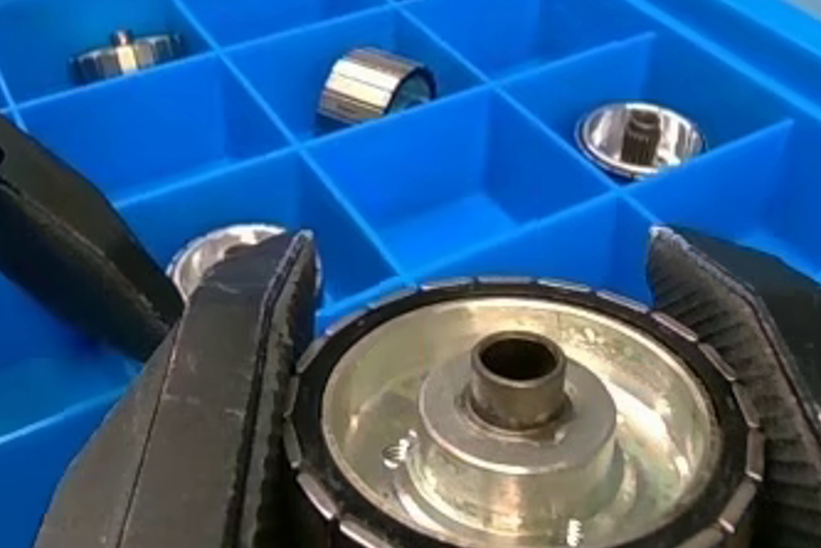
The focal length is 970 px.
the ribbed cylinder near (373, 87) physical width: 0.027 metres.
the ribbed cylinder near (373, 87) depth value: 0.247 metres.
